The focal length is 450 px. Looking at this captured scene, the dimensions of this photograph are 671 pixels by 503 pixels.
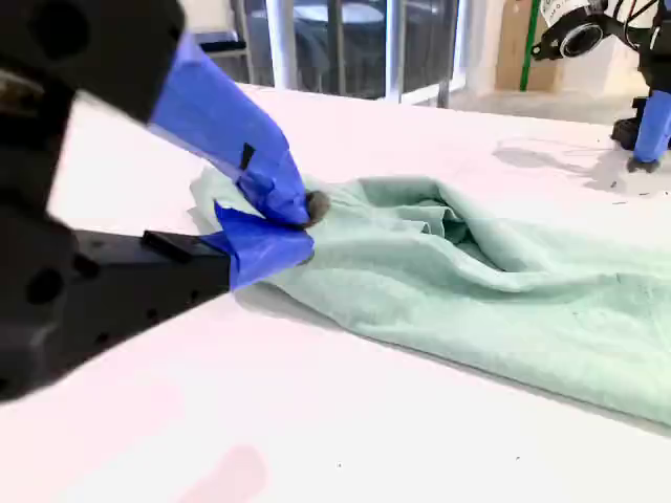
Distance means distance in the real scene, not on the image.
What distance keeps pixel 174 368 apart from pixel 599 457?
0.151m

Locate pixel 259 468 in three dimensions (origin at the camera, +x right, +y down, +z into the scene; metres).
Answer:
(-0.030, 0.075, 0.138)

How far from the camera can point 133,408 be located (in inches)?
6.30

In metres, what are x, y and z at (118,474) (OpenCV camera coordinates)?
(-0.071, 0.076, 0.137)

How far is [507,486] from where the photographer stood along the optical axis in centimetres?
13.3

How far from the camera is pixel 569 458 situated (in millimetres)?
142

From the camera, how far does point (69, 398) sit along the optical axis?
6.46 inches

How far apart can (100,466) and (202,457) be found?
0.030 m

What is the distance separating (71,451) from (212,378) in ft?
0.152

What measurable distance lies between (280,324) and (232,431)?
0.059 metres

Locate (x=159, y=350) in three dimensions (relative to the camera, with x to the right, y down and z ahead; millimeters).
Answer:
(-81, 49, 187)

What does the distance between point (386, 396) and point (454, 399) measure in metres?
0.024

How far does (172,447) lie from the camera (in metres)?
0.145

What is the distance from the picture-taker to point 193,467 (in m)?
0.139

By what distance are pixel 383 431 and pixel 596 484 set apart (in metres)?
0.063

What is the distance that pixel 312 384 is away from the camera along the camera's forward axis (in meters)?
0.169

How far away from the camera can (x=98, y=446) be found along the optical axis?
0.146m

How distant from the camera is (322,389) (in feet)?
0.549
